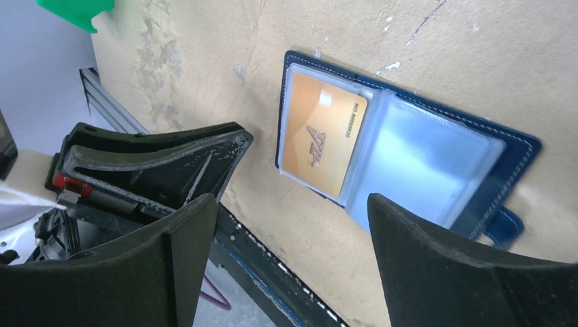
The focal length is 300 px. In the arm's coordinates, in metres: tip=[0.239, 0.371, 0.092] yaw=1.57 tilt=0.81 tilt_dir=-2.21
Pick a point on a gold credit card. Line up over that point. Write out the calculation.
Gold credit card: pixel (328, 108)
Where the gripper would land: (359, 156)
Gap right in the image ≈ -0.024 m
Gap up in the image ≈ 0.030 m
Image right, in the arm's axes = (cos(yaw), sin(yaw)) = (cos(1.57), sin(1.57)) = (0.001, 1.000)
Image up, in the arm's axes = (-sin(yaw), cos(yaw)) = (-1.000, 0.001)
Move = gap right × image right + gap up × image up = -0.024 × (0.001, 1.000) + 0.030 × (-1.000, 0.001) = (-0.030, -0.024) m
Target = tip + move = (0.239, 0.371) + (-0.030, -0.024) = (0.209, 0.347) m
Distance to move = √((-0.030)² + (-0.024)²) = 0.038 m
Lined up already (within 0.02 m)? 0.038 ≥ 0.02, so no
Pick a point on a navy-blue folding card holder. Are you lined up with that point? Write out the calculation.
Navy-blue folding card holder: pixel (484, 218)
Where the gripper would land: (359, 156)
Gap right in the image ≈ 0.077 m
Gap up in the image ≈ -0.016 m
Image right, in the arm's axes = (cos(yaw), sin(yaw)) = (cos(1.57), sin(1.57)) = (0.001, 1.000)
Image up, in the arm's axes = (-sin(yaw), cos(yaw)) = (-1.000, 0.001)
Move = gap right × image right + gap up × image up = 0.077 × (0.001, 1.000) + (-0.016) × (-1.000, 0.001) = (0.016, 0.077) m
Target = tip + move = (0.239, 0.371) + (0.016, 0.077) = (0.255, 0.448) m
Distance to move = √(0.016² + 0.077²) = 0.079 m
Lined up (within 0.02 m)? 0.079 ≥ 0.02, so no
